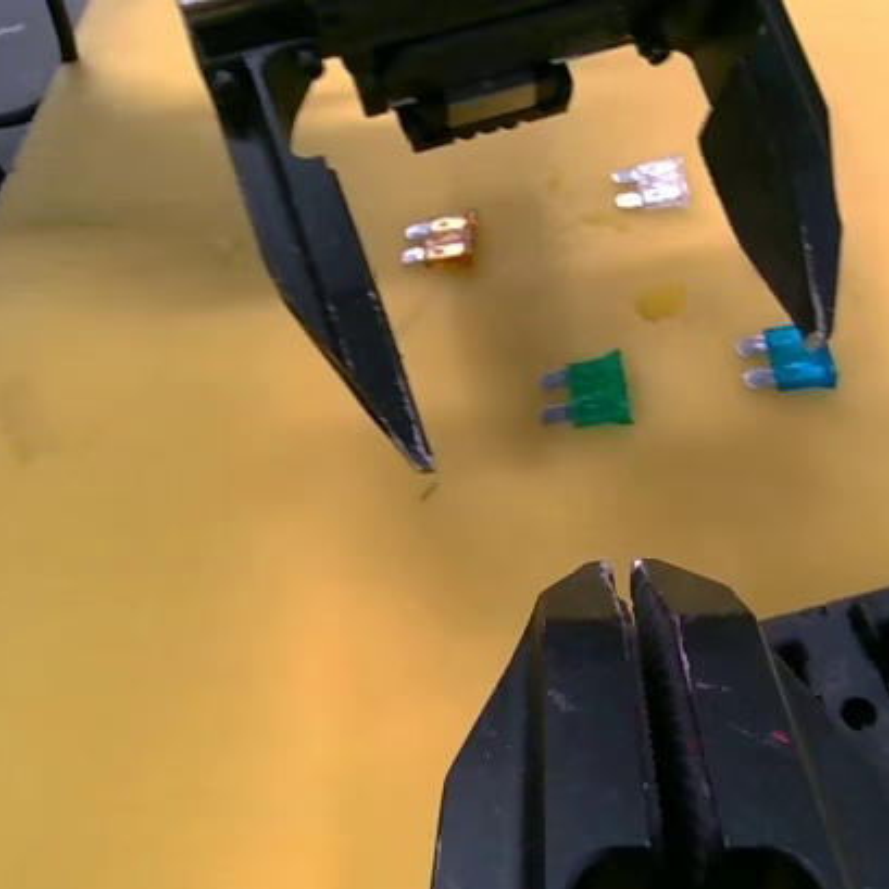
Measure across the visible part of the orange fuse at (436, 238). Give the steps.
Physical span ≈ 1.8 cm
Endpoints: (407, 238), (477, 238)
Apparent span = 477 - 407 = 70 px
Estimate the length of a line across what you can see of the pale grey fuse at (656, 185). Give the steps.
Physical span ≈ 1.8 cm
Endpoints: (618, 192), (687, 180)
Apparent span = √((687 - 618)² + (192 - 180)²) = 70 px
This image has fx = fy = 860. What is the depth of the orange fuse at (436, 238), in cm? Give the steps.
Depth = focal length · physical span / apparent span = 860 · 1.8 / 70 = 22.1 cm
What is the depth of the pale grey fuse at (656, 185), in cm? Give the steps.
Depth = focal length · physical span / apparent span = 860 · 1.8 / 70 = 22.1 cm
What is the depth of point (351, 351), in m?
0.14
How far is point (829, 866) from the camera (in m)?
0.06
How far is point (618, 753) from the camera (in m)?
0.07
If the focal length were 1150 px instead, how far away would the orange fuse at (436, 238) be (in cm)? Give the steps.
Depth = focal length · physical span / apparent span = 1150 · 1.8 / 70 = 29.6 cm
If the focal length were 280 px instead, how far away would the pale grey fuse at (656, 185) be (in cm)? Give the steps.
Depth = focal length · physical span / apparent span = 280 · 1.8 / 70 = 7.2 cm
